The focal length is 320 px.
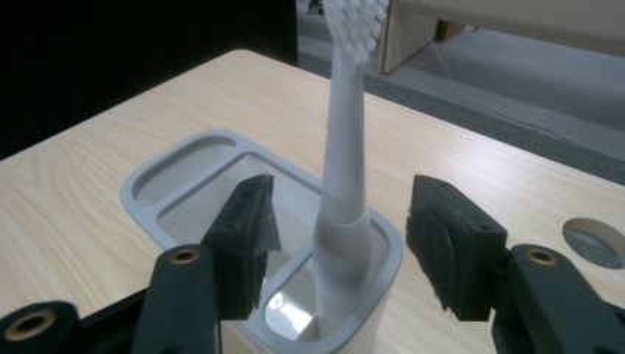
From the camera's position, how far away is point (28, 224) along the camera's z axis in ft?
1.013

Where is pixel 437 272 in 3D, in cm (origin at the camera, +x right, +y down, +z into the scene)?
(3.3, 2.5, 8.4)

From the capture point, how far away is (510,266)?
2.60 inches

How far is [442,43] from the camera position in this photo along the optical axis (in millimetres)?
2022

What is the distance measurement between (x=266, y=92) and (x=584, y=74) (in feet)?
6.560

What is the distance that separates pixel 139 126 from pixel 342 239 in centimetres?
39.3

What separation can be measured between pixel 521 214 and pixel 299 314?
0.248 metres

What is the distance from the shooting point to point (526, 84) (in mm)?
1651

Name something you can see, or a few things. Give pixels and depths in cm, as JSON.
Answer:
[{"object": "toothbrush", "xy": [342, 148], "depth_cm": 9.3}, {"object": "round grey disc", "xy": [594, 244], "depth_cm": 27.7}, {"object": "holder", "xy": [177, 165], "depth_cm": 20.0}]

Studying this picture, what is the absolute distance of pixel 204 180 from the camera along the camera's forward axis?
0.182 meters

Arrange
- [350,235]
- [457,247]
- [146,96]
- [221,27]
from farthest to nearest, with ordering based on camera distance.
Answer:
[221,27]
[146,96]
[350,235]
[457,247]

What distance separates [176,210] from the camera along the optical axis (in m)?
0.173

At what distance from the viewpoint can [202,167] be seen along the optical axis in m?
0.207

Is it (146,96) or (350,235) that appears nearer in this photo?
(350,235)

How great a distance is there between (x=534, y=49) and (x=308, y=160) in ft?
7.184

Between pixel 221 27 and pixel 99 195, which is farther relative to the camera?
pixel 221 27

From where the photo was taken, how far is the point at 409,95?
64.32 inches

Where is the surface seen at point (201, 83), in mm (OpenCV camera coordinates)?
(-167, -141, 484)
